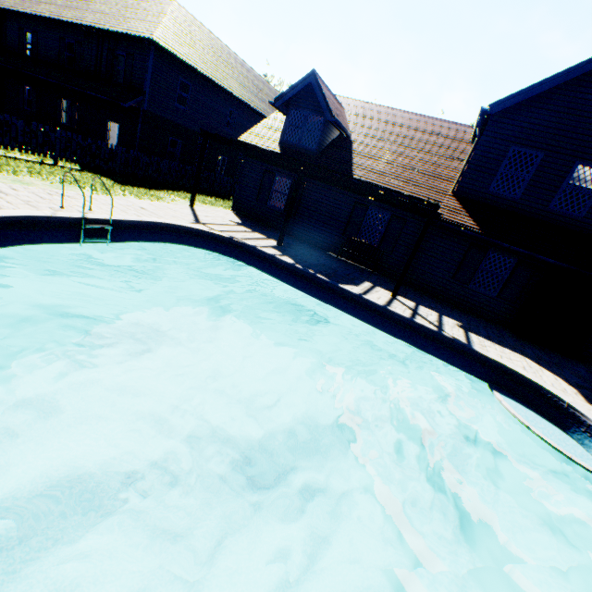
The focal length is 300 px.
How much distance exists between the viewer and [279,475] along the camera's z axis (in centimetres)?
550

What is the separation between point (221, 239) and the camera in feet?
33.9

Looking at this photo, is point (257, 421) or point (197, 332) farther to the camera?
point (197, 332)

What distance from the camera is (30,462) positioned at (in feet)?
14.4

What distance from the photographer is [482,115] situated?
1065cm

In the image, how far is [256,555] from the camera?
13.9 ft

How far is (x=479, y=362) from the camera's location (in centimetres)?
780

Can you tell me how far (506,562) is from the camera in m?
4.60

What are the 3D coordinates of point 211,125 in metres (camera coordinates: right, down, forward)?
(-6.37, -12.85, 22.28)

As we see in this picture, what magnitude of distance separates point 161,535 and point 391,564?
3442 mm

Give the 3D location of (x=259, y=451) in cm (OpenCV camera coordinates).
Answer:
(-72, 307, 583)

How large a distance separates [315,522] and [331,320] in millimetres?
5439

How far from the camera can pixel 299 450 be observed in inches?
243

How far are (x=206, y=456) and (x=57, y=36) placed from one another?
93.8 ft

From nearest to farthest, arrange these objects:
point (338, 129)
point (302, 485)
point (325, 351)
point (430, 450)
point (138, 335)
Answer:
point (302, 485) → point (430, 450) → point (138, 335) → point (325, 351) → point (338, 129)

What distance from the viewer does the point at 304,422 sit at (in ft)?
22.9

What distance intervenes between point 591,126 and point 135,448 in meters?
15.5

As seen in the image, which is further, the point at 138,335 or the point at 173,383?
the point at 138,335

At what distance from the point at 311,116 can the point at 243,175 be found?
185 inches

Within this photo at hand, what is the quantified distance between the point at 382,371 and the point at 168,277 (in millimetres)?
7750

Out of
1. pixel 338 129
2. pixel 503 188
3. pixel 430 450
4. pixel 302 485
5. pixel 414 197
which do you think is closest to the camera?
pixel 302 485

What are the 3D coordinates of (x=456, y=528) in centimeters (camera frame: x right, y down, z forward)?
(278, 403, 513)

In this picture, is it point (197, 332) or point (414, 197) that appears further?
point (414, 197)
